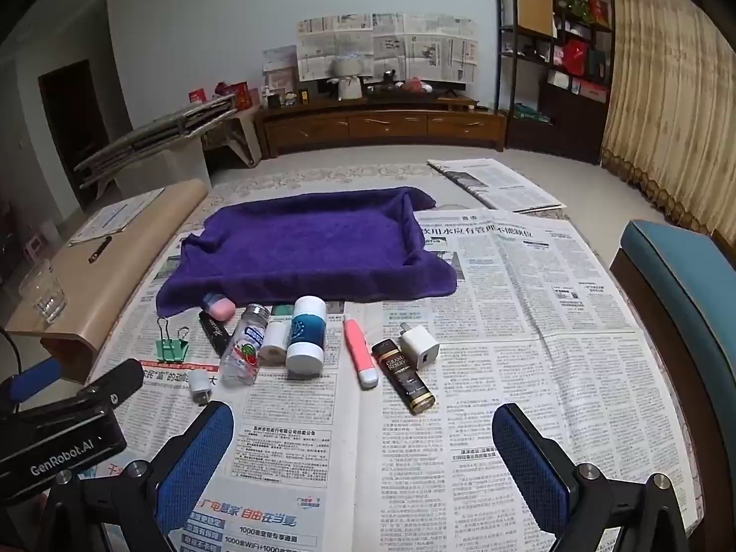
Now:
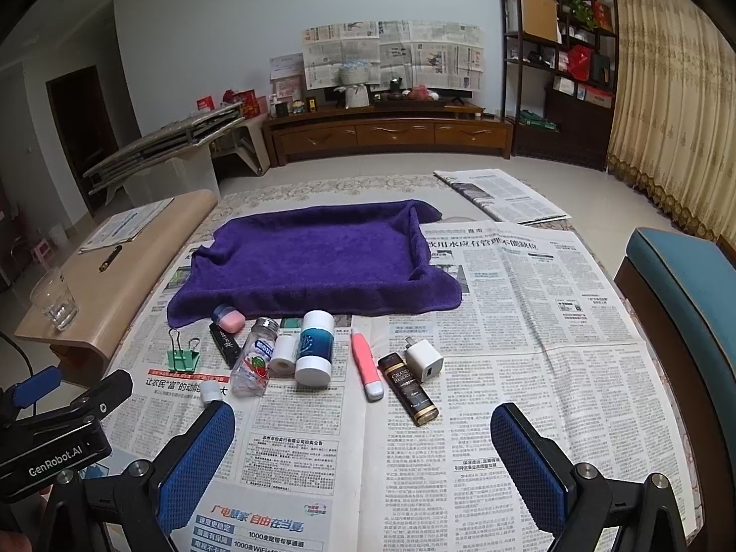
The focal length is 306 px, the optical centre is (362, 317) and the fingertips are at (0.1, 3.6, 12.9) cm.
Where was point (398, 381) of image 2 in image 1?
[392, 368]
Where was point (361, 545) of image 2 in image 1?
[356, 540]
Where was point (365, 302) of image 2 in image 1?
[357, 288]
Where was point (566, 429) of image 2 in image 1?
[566, 417]
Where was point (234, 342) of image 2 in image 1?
[224, 330]
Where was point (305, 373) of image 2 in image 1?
[297, 360]
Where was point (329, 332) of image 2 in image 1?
[321, 319]
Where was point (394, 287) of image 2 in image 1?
[388, 272]
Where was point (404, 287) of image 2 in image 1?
[397, 273]
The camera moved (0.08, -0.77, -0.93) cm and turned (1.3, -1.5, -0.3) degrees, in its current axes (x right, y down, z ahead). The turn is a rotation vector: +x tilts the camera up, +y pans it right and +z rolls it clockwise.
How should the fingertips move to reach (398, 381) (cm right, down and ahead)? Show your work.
In image 1: (392, 368)
Lens distortion: small
Without the rotation = (392, 368) rotated by (-1.3, 1.5, 0.3) degrees = (400, 376)
Shift in y = 376 - 381 = -5 px, too small to triangulate
Depth by eye ≈ 28.8 cm
Right of the camera = (x - centre x) × depth / focal length = (398 - 362) × 28.8 / 306 = 3.4 cm
Down from the camera = (y - centre y) × depth / focal length = (381 - 317) × 28.8 / 306 = 6.0 cm
From the fingertips = (right, down, depth) - fingertips = (3.4, 6.0, 28.8) - (0.1, 3.6, 12.9) = (3.3, 2.4, 15.9) cm
Between the fingers? no
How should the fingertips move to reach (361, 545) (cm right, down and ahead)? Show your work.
In image 1: (356, 540)
Lens distortion: too large to triangulate
Depth by eye ≈ 19.3 cm
Right of the camera ≈ -0.1 cm
Down from the camera ≈ 18.1 cm
From the fingertips = (right, down, depth) - fingertips = (-0.1, 18.1, 19.3) - (0.1, 3.6, 12.9) = (-0.2, 14.5, 6.4) cm
Between the fingers? no
